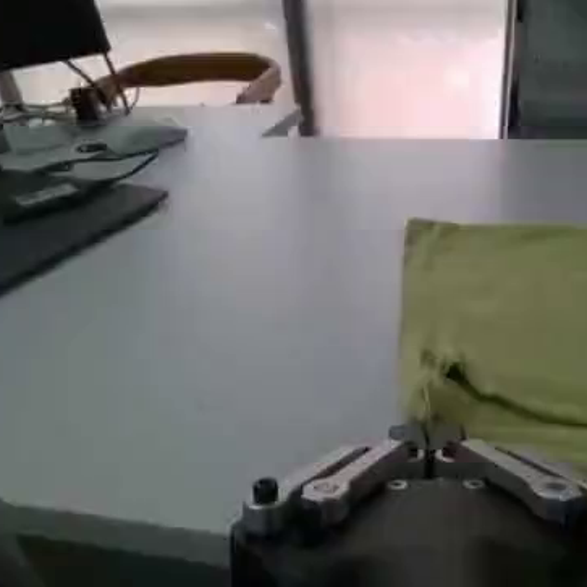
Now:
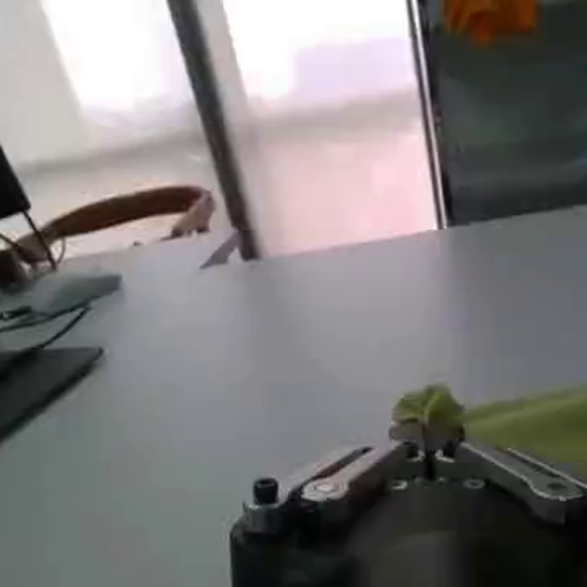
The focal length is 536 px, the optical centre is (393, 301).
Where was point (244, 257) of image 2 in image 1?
[304, 134]
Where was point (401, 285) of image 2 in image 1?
[445, 183]
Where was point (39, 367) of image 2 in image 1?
[113, 198]
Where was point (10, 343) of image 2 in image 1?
[87, 173]
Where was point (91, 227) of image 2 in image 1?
[163, 80]
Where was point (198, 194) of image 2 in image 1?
[267, 66]
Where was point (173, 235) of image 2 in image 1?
[238, 102]
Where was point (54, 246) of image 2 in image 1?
[128, 92]
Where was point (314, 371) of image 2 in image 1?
[350, 242]
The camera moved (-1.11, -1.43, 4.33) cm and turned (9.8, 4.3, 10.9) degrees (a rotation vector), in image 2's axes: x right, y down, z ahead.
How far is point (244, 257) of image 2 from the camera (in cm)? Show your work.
Same point in image 1: (304, 134)
Lens distortion: small
Without the rotation = (304, 134) rotated by (-9.8, -4.3, -10.9) degrees = (245, 251)
Shift in y = 251 - 257 = -6 px, too small to triangulate
Depth by eye ≈ 188.7 cm
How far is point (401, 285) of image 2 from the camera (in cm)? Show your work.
Same point in image 1: (445, 183)
Lens distortion: small
Without the rotation = (445, 183) rotated by (-9.8, -4.3, -10.9) degrees = (390, 273)
Shift in y = 273 - 285 = -12 px
Pixels from centre = 273 - 301 = -28 px
Depth = (focal length * move down - pixels from centre * move ahead) / shift = (536 * (-1.43) - (-28) * 4.33) / (-12) = (-766.48 - (-121.24)) / (-12) = -645.24 / (-12) = 53.8 cm
